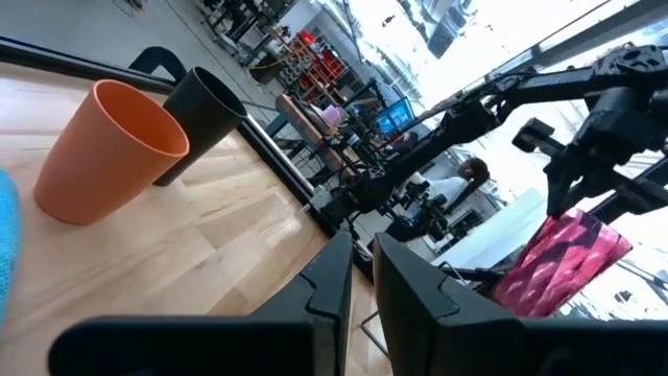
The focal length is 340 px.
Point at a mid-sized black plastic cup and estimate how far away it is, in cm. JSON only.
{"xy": [203, 103], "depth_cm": 34.6}
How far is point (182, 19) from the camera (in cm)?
451.3
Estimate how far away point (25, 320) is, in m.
0.20
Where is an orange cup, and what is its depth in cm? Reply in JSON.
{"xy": [121, 142], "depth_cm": 22.7}
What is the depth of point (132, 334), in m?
0.04
